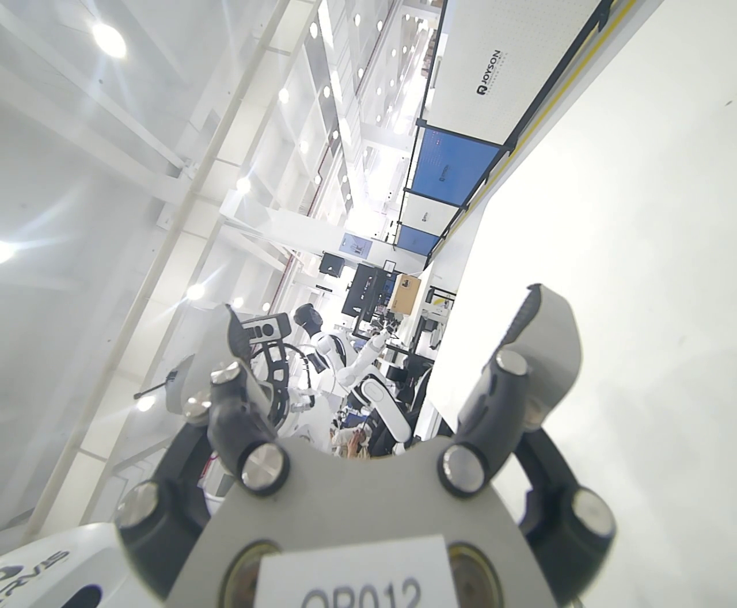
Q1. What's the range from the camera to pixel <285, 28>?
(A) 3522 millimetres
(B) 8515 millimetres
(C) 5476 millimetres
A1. C

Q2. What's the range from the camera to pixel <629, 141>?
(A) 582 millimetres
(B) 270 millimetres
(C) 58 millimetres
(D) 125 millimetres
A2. B

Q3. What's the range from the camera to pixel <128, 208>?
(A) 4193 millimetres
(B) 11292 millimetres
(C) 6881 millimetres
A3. A

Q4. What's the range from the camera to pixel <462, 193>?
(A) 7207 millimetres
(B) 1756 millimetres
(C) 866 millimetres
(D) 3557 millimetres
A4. D

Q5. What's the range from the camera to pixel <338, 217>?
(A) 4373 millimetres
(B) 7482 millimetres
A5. B

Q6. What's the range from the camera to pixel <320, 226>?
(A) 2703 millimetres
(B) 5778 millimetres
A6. B

